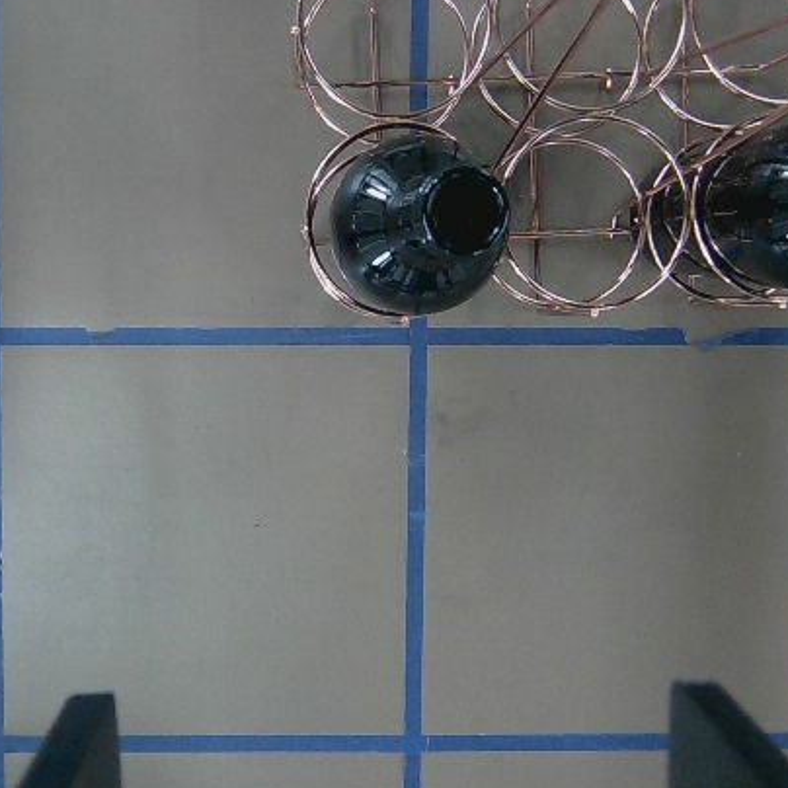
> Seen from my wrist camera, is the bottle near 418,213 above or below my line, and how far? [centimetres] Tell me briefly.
Target offset 9.6 cm up.
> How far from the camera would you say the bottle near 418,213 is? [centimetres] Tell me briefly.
The depth is 26.9 cm.
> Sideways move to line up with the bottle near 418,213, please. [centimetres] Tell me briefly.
That's 1.7 cm right.
